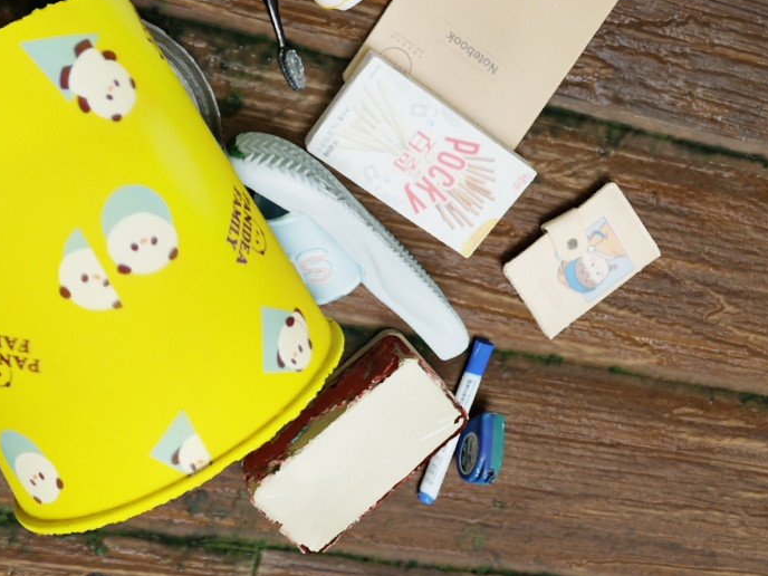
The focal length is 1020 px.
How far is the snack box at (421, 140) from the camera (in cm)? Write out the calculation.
Edge pixels: (335, 97), (503, 216)
Actual size ≈ 15.3 cm
Size in pixels = √((503 - 335)² + (216 - 97)²) = 206 px
Distance = focal length · actual size / size in pixels = 1020 · 15.3 / 206 = 75.8 cm
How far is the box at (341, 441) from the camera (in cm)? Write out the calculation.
Edge pixels: (266, 518), (433, 369)
Actual size ≈ 17.3 cm
Size in pixels = √((433 - 266)² + (518 - 369)²) = 224 px
Distance = focal length · actual size / size in pixels = 1020 · 17.3 / 224 = 78.8 cm
